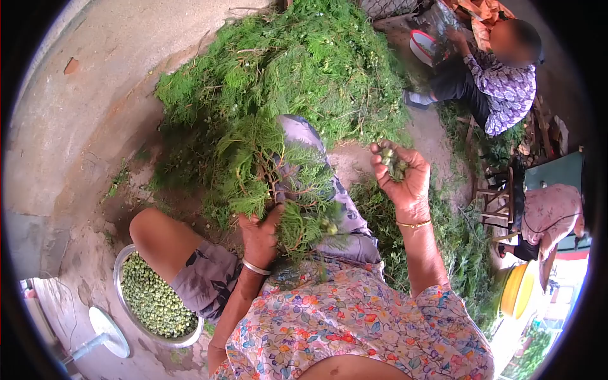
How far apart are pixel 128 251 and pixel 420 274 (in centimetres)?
95.7

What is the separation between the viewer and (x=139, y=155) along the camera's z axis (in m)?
0.71

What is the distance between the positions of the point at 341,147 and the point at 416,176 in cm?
56.2

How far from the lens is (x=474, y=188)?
0.87m

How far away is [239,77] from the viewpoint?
59.1 centimetres

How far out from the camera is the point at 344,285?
254 millimetres

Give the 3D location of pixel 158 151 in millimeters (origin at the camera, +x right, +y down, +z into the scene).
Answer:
(-661, -175, 723)

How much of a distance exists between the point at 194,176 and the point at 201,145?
5.16 inches

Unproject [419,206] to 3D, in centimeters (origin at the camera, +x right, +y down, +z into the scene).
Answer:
(19.2, 2.8, 27.1)

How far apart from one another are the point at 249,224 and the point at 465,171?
127.5 centimetres

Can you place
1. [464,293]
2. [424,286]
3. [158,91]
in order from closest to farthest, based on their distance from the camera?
[424,286]
[158,91]
[464,293]

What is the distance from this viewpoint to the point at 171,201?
0.70 meters

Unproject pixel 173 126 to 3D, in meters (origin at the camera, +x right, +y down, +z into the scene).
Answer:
(-0.568, -0.283, 0.706)

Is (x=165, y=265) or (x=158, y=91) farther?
(x=158, y=91)

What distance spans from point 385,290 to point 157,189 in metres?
0.90

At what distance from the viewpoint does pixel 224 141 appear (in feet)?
1.36

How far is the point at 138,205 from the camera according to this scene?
26.43 inches

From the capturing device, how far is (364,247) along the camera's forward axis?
1.121 ft

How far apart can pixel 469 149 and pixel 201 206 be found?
5.140ft

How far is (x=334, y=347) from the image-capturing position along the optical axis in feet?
0.52

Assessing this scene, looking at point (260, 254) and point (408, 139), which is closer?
point (260, 254)

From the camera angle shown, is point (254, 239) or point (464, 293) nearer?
point (254, 239)

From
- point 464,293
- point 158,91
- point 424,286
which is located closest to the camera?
point 424,286
